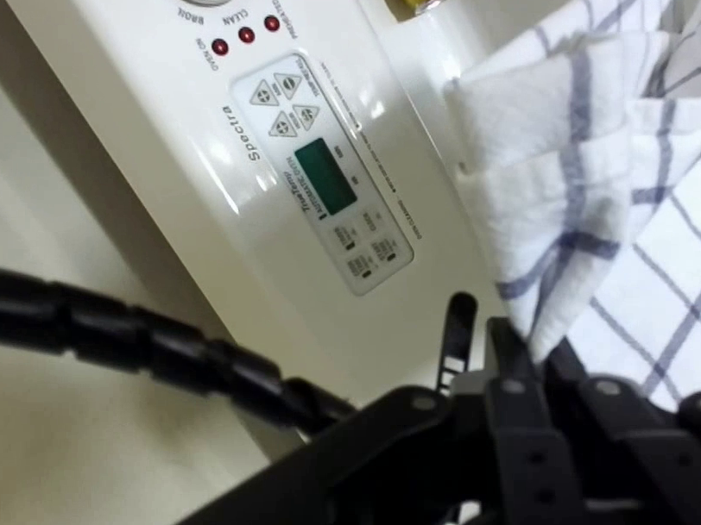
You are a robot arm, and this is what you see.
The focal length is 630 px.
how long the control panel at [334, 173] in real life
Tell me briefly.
Roughly 14.6 cm.

